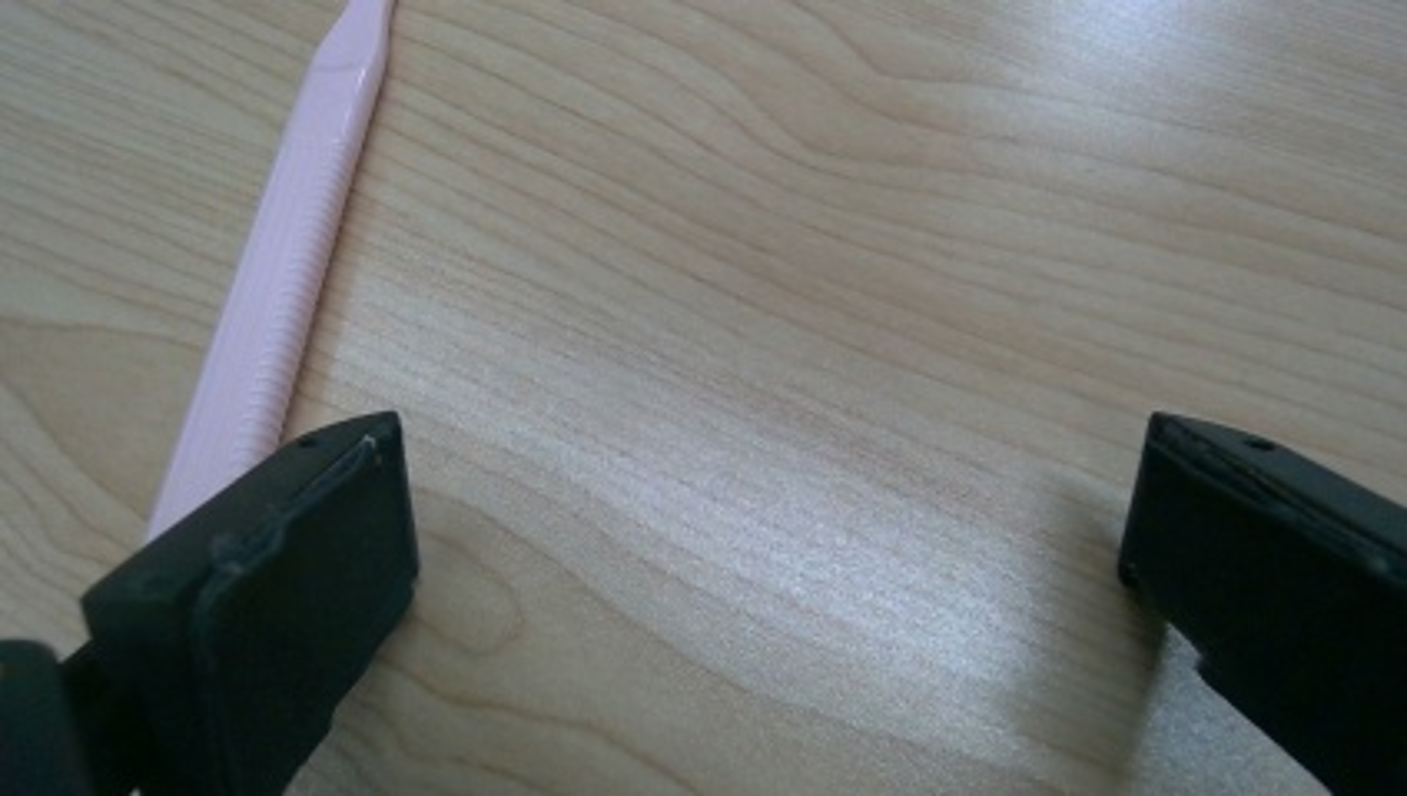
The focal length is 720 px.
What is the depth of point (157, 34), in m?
0.146
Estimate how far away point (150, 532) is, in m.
0.097
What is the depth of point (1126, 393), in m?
0.110
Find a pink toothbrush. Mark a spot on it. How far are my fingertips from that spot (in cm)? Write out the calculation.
Where the fingertips would meet: at (759, 439), depth ≈ 11.2 cm
Pink toothbrush: at (230, 429), depth ≈ 10.1 cm
Ahead = object depth − fingertip depth = 10.1 − 11.2 = -1.1 cm
Right of the fingertips ≈ -7.5 cm
Down from the fingertips ≈ -0.2 cm
Total distance = √(ahead² + right² + down²) = √((-1.1)² + (-7.5)² + (-0.2)²) = 7.6 cm
